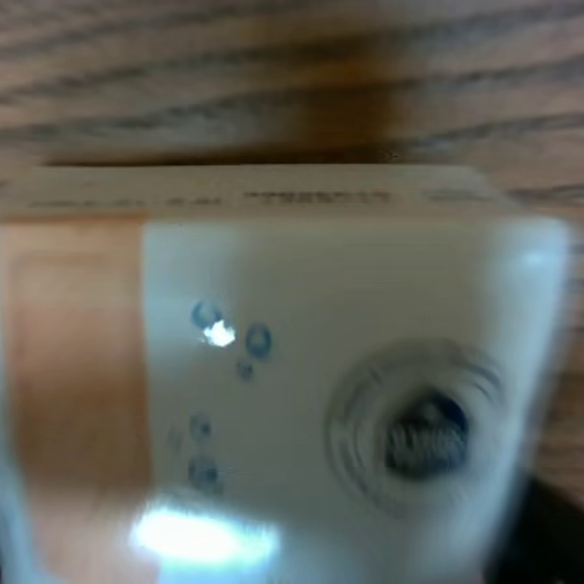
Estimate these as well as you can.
vertical offset, wrist-cam image, gripper line to the white Hansaplast box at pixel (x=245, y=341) 1.6 in up
From the camera, how far is the white Hansaplast box? 2.4 in
